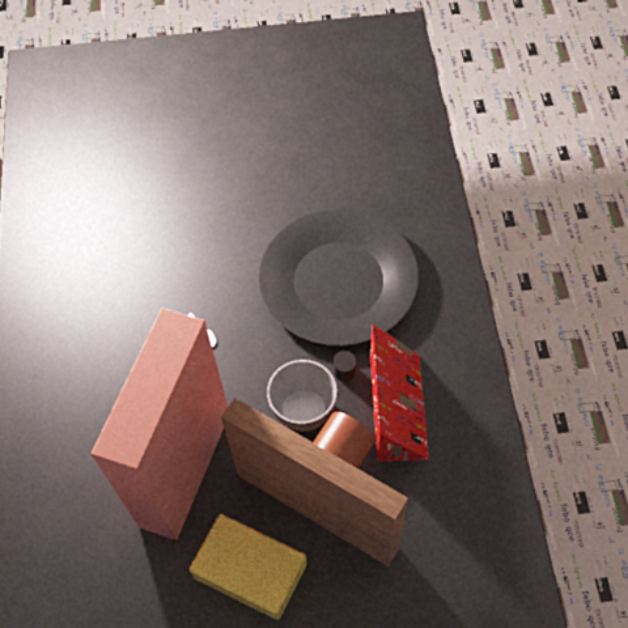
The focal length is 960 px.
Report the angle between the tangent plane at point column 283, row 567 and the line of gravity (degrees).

90

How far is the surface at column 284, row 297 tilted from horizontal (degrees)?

21

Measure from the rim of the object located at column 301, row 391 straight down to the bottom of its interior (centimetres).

5

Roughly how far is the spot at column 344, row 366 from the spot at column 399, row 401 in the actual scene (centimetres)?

8

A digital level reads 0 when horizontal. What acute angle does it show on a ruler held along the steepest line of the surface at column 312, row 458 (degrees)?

0

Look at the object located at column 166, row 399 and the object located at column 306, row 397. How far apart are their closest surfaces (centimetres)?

5

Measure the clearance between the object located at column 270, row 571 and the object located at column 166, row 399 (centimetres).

4

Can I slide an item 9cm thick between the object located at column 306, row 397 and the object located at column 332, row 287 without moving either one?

no

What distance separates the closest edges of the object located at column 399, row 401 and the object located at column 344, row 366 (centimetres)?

2

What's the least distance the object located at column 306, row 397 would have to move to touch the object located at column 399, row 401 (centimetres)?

4

